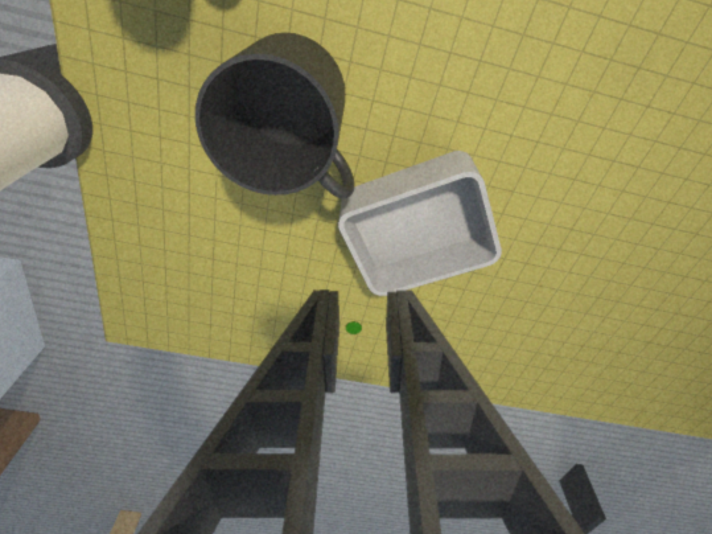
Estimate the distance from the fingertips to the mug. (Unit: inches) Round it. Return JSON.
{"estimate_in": 11}
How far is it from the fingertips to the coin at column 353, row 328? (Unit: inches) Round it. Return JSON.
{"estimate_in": 16}
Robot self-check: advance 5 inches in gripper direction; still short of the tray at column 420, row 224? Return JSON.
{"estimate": true}
